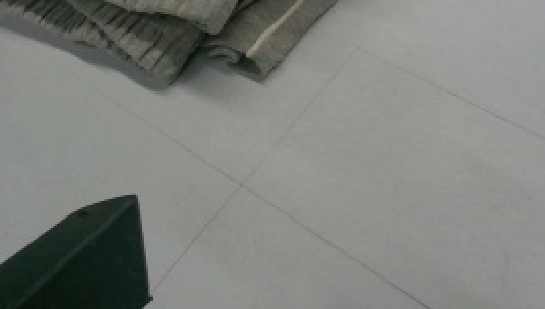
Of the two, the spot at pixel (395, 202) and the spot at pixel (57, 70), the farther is the spot at pixel (57, 70).
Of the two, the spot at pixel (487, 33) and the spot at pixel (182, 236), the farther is the spot at pixel (487, 33).
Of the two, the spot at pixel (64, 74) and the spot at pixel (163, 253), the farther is the spot at pixel (64, 74).
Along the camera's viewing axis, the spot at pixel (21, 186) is 21 centimetres out.
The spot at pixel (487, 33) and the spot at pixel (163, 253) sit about 19 centimetres from each other.
